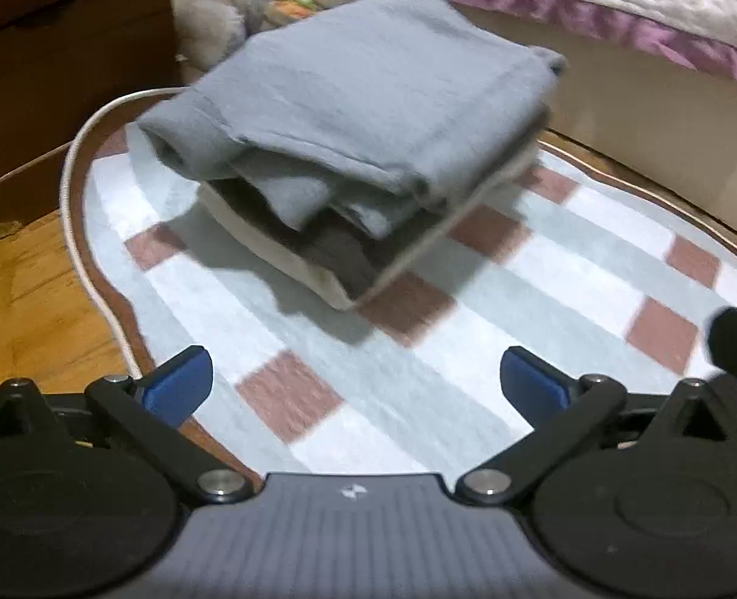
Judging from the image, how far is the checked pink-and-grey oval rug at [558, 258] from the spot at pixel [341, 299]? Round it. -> 0.22 m.
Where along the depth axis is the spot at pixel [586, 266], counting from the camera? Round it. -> 0.40 m.
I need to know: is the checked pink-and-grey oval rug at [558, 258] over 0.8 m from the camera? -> No.
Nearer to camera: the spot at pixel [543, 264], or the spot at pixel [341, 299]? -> The spot at pixel [341, 299].
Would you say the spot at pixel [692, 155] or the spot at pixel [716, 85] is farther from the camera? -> The spot at pixel [692, 155].
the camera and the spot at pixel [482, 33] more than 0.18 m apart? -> Yes.
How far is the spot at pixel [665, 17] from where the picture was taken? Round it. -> 0.35 m.
